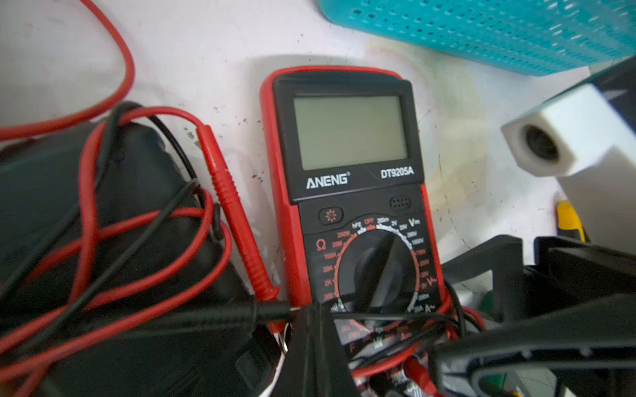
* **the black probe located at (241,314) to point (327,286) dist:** 4.0 cm.
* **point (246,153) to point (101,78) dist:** 7.0 cm.
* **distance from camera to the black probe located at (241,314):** 8.3 cm.
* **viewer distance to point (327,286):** 10.5 cm.
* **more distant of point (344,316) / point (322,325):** Point (344,316).
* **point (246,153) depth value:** 12.5 cm.
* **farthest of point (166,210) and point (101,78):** Point (101,78).
